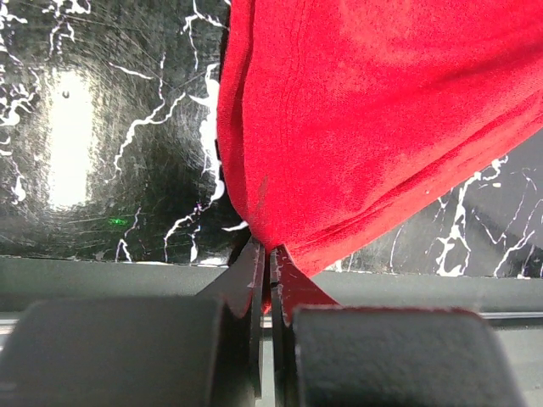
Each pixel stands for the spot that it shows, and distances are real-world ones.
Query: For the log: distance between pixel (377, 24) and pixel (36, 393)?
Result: Between pixel (377, 24) and pixel (36, 393), the distance is 161 millimetres.
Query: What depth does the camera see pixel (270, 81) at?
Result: The scene depth at pixel (270, 81) is 134 millimetres.
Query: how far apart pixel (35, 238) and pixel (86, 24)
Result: Pixel (35, 238) and pixel (86, 24) are 85 millimetres apart.
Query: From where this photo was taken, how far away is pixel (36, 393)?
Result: In this image, the depth of pixel (36, 393) is roughly 28 millimetres.
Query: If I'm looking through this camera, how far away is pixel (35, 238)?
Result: Pixel (35, 238) appears at a camera distance of 132 millimetres.
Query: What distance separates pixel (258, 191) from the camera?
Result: Pixel (258, 191) is at a depth of 140 millimetres.
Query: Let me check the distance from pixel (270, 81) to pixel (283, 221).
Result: The direct distance between pixel (270, 81) and pixel (283, 221) works out to 58 millimetres.
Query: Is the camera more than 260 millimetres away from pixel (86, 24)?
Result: no
